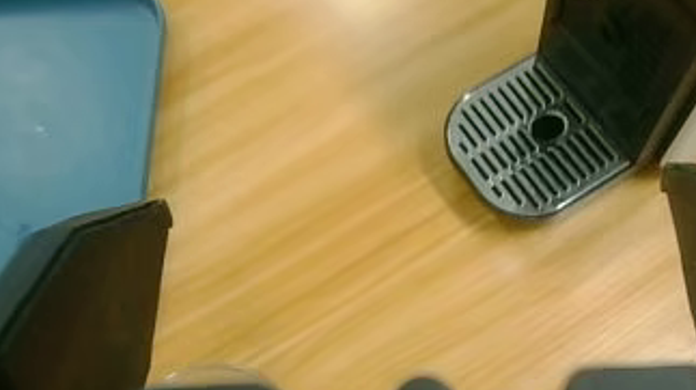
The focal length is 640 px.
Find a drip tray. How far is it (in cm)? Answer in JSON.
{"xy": [533, 154], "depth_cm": 33.4}
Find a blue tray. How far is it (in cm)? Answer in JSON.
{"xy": [16, 110], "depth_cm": 38.9}
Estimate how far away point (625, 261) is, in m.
0.338
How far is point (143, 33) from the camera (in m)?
0.402
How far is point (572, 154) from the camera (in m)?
0.333
